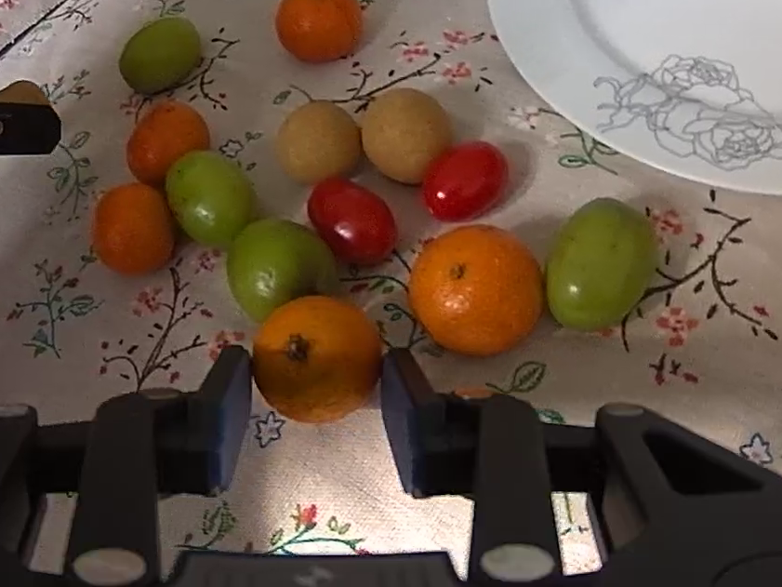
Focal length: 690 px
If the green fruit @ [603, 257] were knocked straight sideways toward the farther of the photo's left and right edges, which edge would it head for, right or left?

left

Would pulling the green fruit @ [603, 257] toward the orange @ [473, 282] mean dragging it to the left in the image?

yes

